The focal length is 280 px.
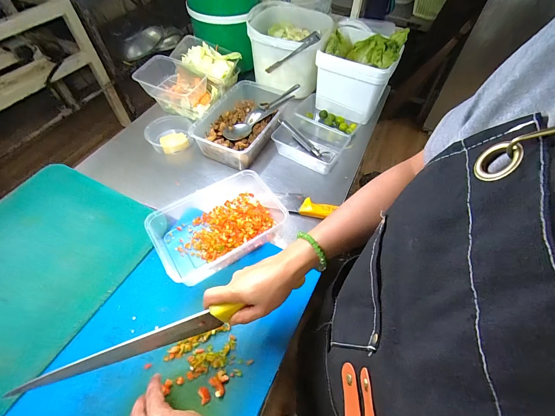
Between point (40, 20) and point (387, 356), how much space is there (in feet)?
6.520

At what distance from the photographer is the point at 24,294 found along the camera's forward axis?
0.488 m

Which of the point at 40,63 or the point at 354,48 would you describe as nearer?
the point at 354,48

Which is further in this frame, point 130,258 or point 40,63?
point 40,63

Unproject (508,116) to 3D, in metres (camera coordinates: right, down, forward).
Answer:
(0.159, -0.063, 0.185)

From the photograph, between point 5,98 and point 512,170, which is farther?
point 5,98

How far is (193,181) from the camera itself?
26.38 inches

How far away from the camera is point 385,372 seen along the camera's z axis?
0.195 m

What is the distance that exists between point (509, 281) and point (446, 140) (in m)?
0.195

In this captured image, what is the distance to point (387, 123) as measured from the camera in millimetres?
1865

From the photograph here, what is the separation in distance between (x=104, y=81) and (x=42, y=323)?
5.477 ft

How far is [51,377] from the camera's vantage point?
0.351 meters

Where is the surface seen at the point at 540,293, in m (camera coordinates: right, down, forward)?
(0.115, 0.037, 0.120)

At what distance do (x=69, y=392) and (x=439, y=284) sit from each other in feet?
1.666

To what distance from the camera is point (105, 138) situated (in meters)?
1.961

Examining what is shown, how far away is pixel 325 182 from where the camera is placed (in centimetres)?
67.1

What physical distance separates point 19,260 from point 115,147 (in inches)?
12.84

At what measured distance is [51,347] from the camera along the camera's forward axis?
449 mm

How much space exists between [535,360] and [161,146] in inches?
28.33

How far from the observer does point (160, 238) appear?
54.7 centimetres

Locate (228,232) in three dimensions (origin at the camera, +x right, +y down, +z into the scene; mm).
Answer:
(-91, 45, 540)

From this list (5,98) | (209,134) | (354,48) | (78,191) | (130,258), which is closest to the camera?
(130,258)

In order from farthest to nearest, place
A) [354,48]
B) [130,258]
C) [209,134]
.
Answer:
[354,48]
[209,134]
[130,258]
